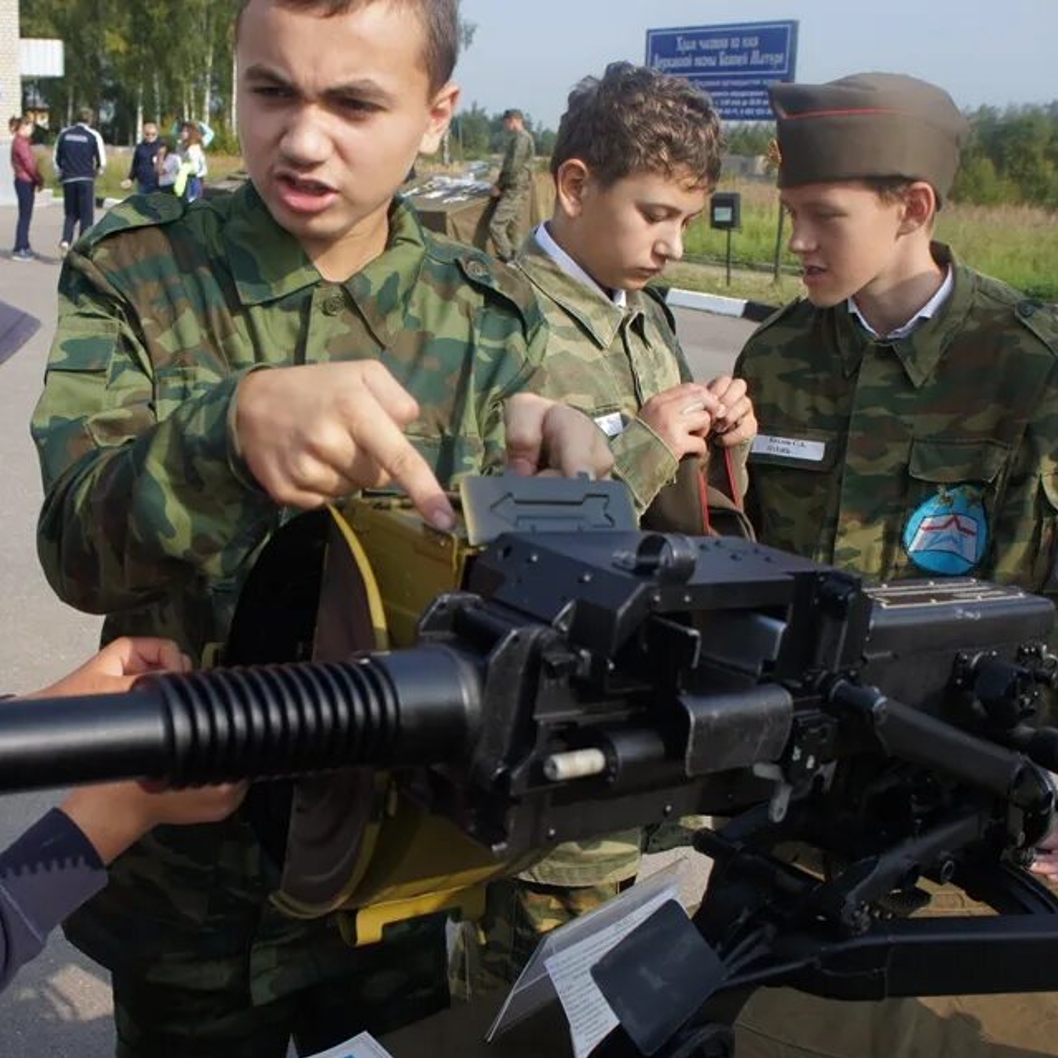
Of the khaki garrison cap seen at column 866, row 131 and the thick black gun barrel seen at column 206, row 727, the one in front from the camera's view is the thick black gun barrel.
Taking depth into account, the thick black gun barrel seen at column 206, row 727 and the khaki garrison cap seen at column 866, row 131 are 1.325 metres apart.
